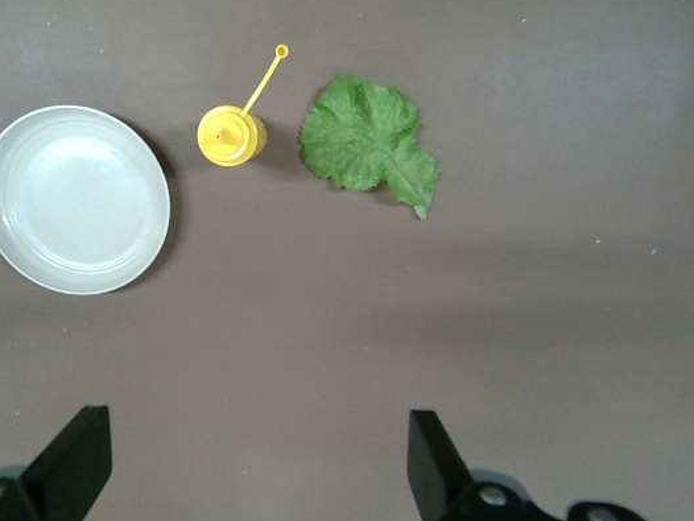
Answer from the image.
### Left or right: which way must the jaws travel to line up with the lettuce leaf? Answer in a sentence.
To center on the lettuce leaf, the arm must translate right.

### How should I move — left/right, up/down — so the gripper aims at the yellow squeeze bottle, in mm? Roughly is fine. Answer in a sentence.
You point straight at the yellow squeeze bottle after moving 37 millimetres to the left and 109 millimetres up.

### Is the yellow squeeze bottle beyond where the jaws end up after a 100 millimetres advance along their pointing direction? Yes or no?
Yes.

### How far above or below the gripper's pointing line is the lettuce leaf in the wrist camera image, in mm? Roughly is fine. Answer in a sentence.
In the eye-in-hand camera, the up/down gap between the gripper's aim and the lettuce leaf is 127 millimetres up.

